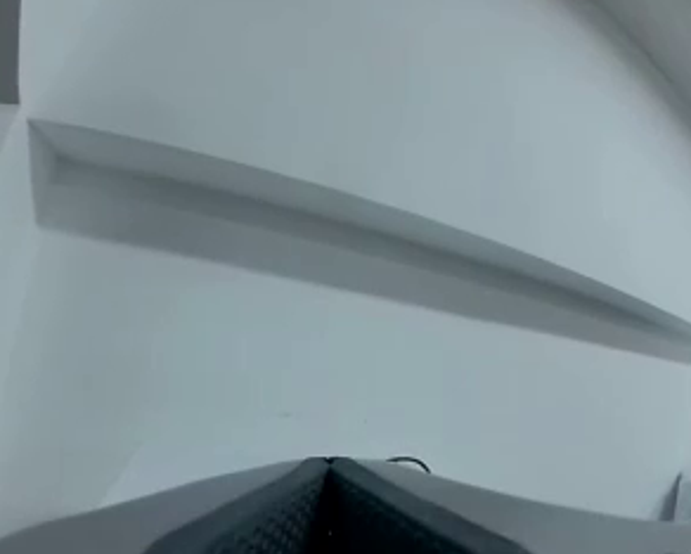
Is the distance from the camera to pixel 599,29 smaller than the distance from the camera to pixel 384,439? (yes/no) no
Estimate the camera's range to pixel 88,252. 59.5 cm
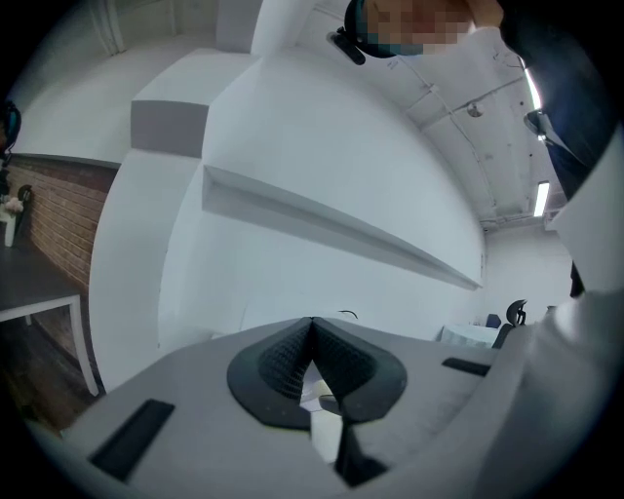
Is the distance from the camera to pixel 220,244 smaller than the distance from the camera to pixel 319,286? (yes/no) yes
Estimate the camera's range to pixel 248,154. 51.3 cm
